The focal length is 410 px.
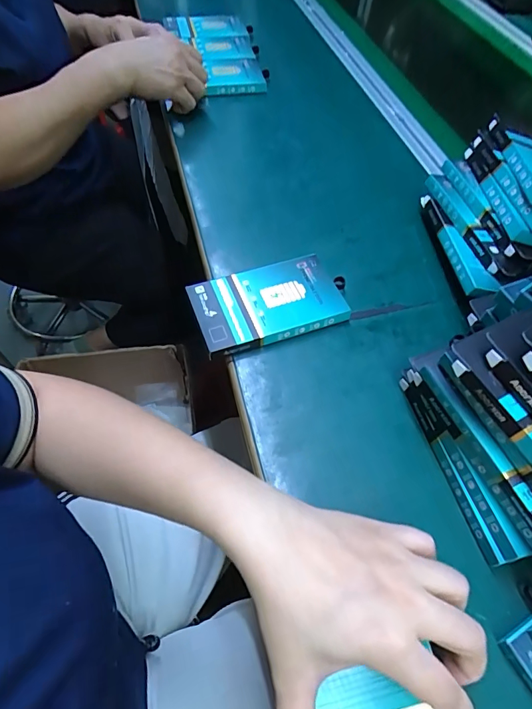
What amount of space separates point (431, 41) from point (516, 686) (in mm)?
1209

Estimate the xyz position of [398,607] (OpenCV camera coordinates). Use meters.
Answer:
(0.068, 0.130, 0.213)

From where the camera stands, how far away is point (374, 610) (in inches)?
8.23

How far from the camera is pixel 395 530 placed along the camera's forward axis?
0.834 feet

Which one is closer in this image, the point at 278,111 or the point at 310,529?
the point at 310,529

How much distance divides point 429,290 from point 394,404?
0.132 meters

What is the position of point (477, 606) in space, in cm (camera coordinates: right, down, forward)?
(13.3, 15.9, 26.2)

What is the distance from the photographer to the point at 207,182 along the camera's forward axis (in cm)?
48.0

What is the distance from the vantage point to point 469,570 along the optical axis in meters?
0.276

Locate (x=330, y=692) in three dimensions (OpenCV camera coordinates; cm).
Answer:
(3.5, 18.4, 22.6)

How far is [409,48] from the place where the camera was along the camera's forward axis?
0.993 m

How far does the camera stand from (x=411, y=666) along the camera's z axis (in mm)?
203

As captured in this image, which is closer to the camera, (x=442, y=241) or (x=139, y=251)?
(x=442, y=241)

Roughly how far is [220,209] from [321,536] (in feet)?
1.165

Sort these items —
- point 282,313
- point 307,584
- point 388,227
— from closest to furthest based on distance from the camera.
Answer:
point 307,584 → point 282,313 → point 388,227

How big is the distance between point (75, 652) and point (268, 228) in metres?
0.384

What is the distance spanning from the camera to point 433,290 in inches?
15.83

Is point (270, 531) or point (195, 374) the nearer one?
point (270, 531)

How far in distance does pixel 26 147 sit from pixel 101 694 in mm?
520

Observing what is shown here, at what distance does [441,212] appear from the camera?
425mm

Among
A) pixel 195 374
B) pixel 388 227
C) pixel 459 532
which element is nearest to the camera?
pixel 459 532

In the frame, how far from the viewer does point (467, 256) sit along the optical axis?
0.390 meters

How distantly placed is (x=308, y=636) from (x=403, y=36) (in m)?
1.278
